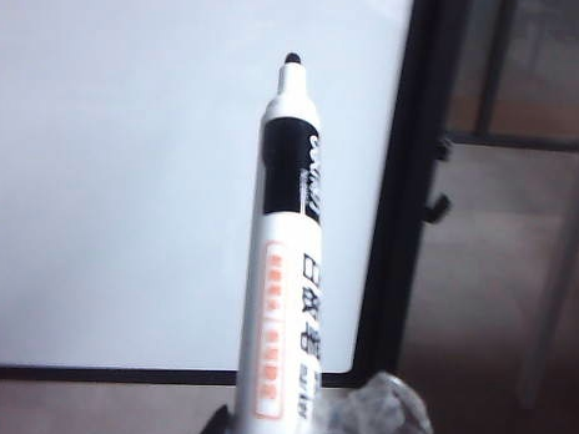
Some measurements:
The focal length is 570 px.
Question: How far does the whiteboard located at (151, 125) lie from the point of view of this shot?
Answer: 0.415 meters

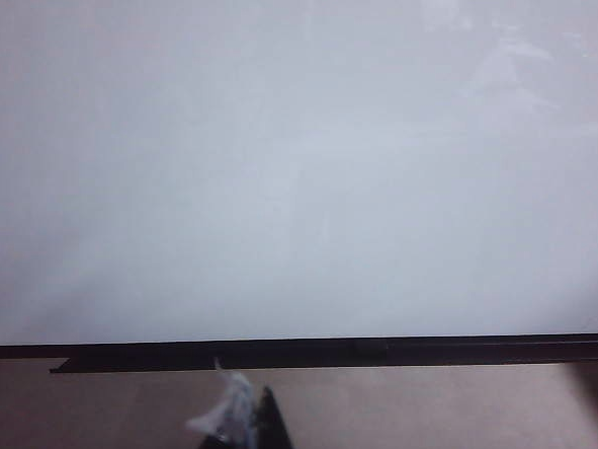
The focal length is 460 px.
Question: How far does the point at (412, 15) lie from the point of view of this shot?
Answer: 0.360 meters

